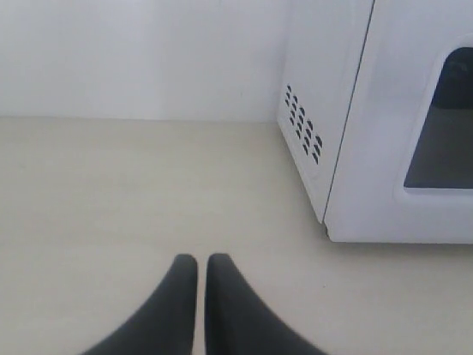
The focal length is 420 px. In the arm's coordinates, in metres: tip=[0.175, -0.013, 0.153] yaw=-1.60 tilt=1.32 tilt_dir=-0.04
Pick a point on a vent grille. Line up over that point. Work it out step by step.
Vent grille: pixel (303, 128)
Spot straight below the gripper: below the image
Offset right in the image: about 0.113 m
Offset up in the image: about 0.359 m
Image right, in the arm's axes = (cos(yaw), sin(yaw)) = (cos(-1.60), sin(-1.60)) = (-0.029, -1.000)
Image up, in the arm's axes = (-sin(yaw), cos(yaw)) = (1.000, -0.029)
Move = offset right * image right + offset up * image up = 0.113 * (-0.029, -1.000) + 0.359 * (1.000, -0.029) = (0.356, -0.123) m
Goal = tip + move = (0.175, -0.013) + (0.356, -0.123) = (0.531, -0.136) m
Length of the move = sqrt(0.356^2 + (-0.123)^2) = 0.377 m
Lined up before moving (within 0.02 m)? 0.377 >= 0.02, so no
